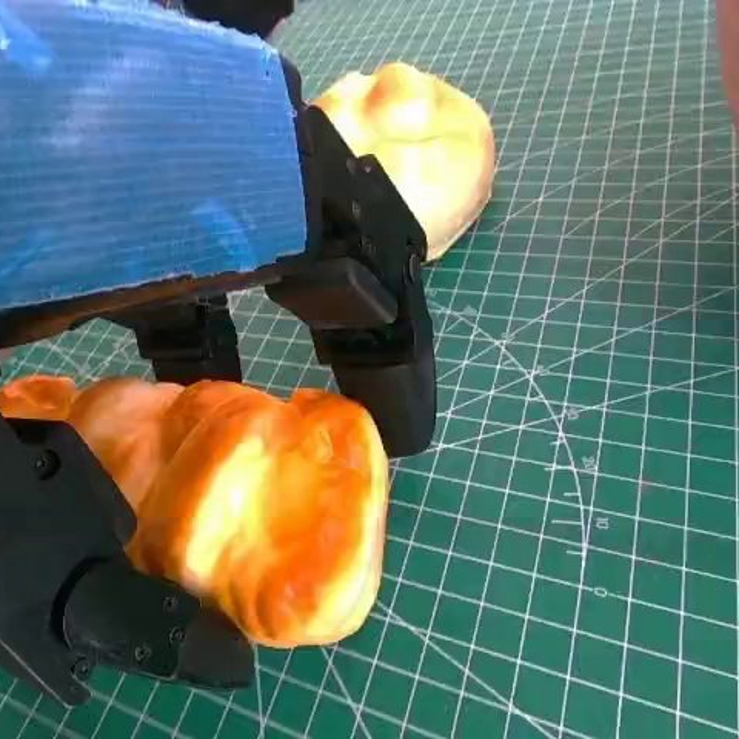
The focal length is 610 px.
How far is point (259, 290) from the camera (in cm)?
23.0
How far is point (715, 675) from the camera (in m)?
0.116
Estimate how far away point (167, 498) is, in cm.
11.0
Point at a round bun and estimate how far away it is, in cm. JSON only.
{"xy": [422, 142], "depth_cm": 19.2}
